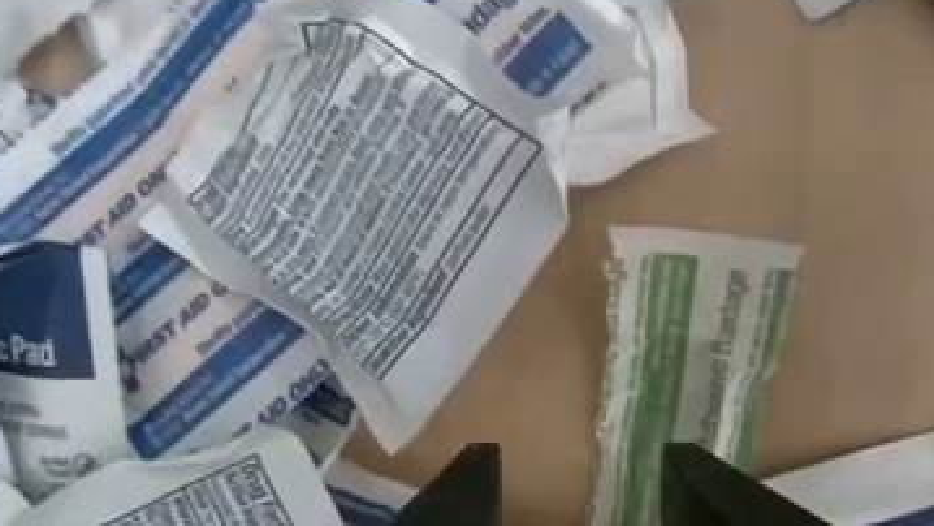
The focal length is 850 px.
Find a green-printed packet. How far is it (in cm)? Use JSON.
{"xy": [690, 363], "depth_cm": 11.6}
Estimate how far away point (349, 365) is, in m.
0.106
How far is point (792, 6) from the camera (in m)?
0.112
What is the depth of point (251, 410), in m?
0.111
